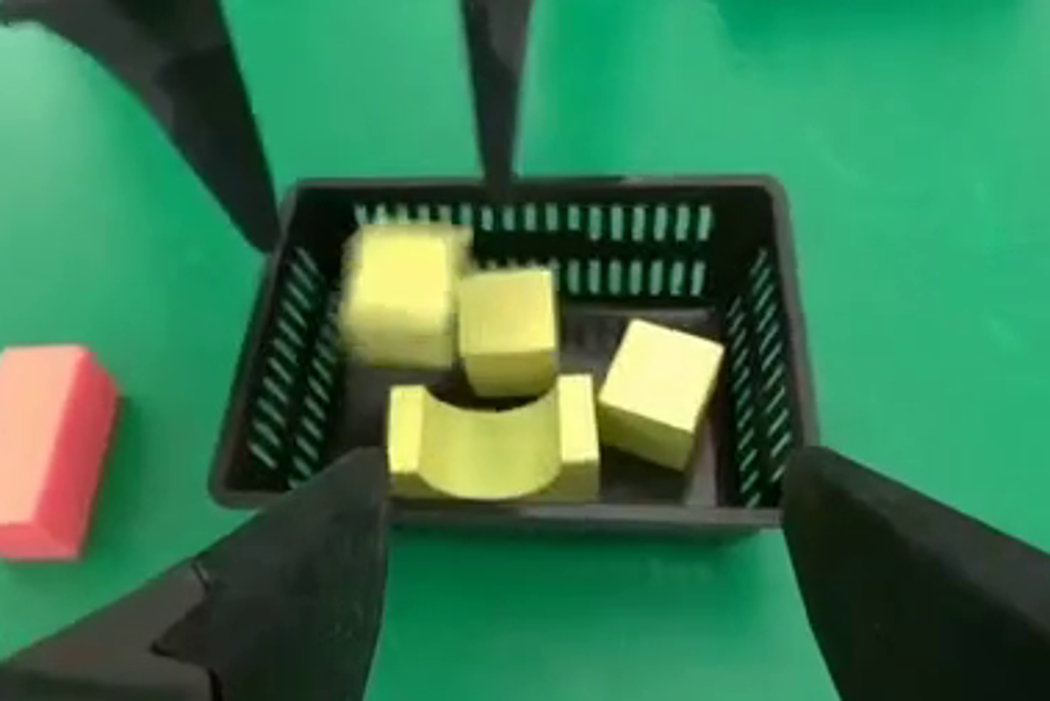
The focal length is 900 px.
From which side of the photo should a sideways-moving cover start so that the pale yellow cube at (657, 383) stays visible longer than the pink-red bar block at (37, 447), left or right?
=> left
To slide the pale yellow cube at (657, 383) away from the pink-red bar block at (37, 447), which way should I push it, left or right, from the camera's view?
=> right
